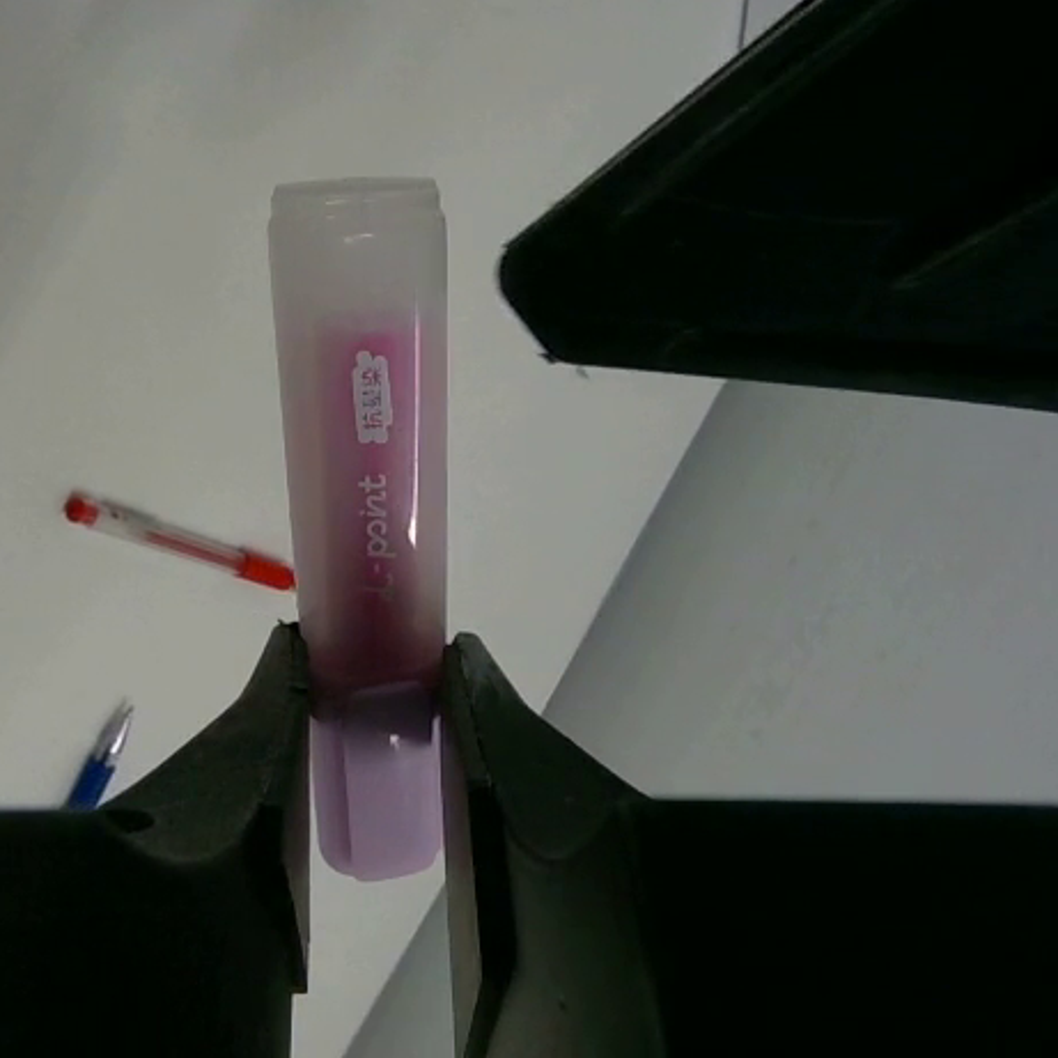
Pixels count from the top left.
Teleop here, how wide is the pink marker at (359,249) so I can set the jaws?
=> 2.2cm.
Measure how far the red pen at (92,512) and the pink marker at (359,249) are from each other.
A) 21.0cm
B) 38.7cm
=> A
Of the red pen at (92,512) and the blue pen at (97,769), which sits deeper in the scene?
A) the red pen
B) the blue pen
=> B
